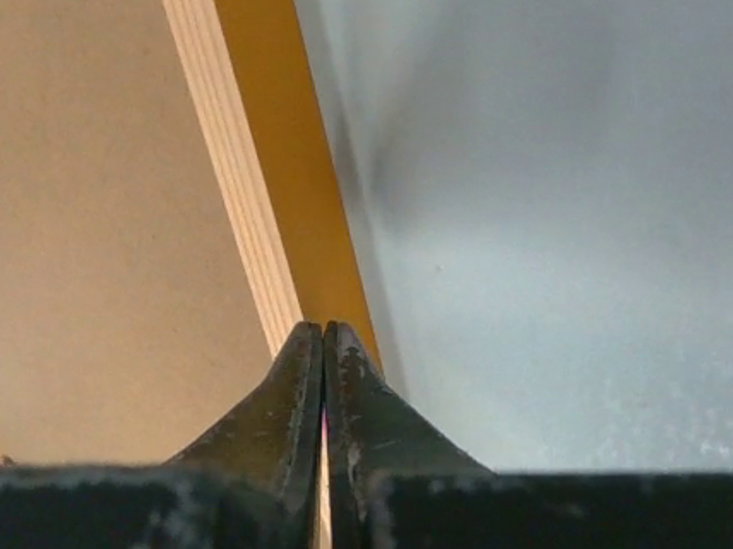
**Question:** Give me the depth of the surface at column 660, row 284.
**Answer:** Roughly 0.121 m from the viewpoint.

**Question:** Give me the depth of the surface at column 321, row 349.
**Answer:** Roughly 0.125 m from the viewpoint.

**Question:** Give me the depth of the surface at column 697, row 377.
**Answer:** Roughly 0.125 m from the viewpoint.

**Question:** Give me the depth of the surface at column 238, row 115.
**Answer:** Roughly 0.139 m from the viewpoint.

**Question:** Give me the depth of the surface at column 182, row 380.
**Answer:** Roughly 0.238 m from the viewpoint.

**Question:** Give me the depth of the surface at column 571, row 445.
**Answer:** Roughly 0.149 m from the viewpoint.

